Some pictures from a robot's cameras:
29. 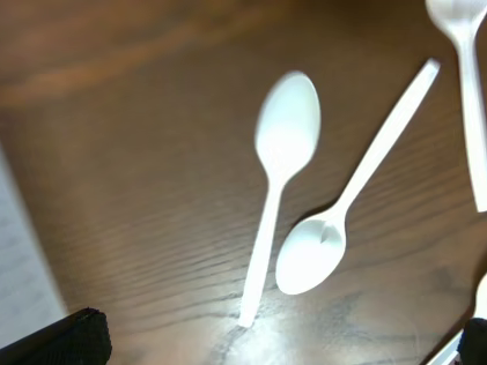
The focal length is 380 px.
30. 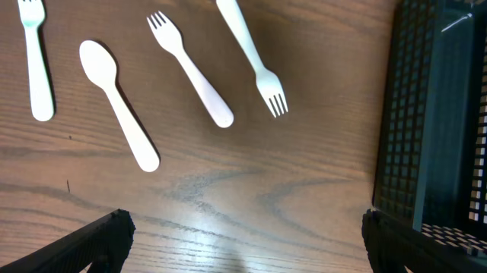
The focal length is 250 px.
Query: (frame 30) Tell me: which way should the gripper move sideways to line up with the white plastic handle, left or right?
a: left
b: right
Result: a
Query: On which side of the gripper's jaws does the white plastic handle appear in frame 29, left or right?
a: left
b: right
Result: b
